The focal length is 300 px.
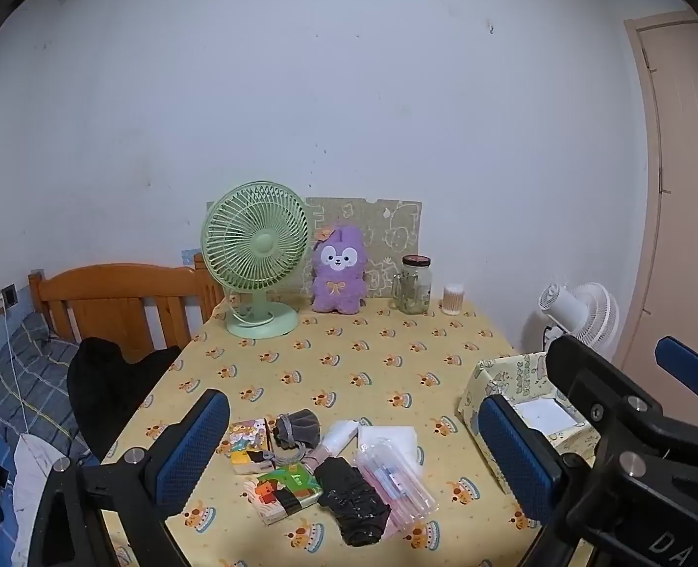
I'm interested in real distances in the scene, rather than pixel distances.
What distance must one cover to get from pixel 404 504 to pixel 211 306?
75.7 cm

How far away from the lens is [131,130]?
26.29 inches

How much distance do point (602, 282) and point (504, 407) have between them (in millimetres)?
1268

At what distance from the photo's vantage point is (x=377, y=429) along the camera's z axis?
0.345 metres

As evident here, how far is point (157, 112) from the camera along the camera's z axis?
0.663 m

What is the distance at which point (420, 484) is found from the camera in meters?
0.252

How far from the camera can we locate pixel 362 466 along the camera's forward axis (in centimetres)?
27.7

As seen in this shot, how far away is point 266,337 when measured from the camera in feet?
2.059

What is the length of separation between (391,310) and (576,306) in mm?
581

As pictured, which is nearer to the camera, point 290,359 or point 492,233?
point 290,359

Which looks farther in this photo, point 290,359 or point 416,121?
point 416,121

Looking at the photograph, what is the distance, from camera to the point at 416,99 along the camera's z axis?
712 mm

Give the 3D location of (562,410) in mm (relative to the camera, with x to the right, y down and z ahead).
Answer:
(346, 198, 364)

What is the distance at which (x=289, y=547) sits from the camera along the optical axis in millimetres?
205

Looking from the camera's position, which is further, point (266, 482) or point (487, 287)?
point (487, 287)

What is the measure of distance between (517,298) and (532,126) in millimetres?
578

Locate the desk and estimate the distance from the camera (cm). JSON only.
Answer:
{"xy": [349, 356], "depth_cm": 57.0}

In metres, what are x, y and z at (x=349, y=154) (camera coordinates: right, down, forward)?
(0.001, -0.345, 0.757)
